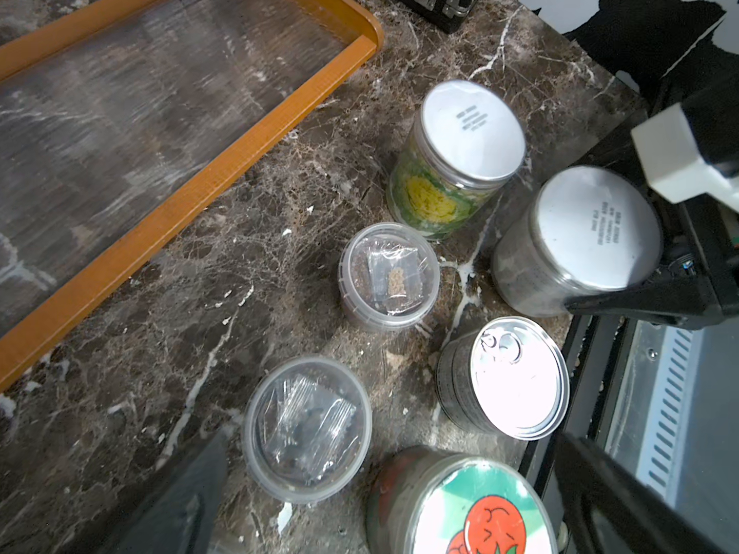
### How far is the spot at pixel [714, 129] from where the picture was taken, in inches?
5.0

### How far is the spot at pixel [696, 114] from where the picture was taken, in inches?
5.2

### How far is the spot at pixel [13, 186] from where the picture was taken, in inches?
10.2

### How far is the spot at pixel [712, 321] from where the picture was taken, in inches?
7.2

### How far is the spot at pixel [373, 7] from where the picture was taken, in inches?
16.0

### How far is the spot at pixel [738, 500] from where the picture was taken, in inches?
11.8

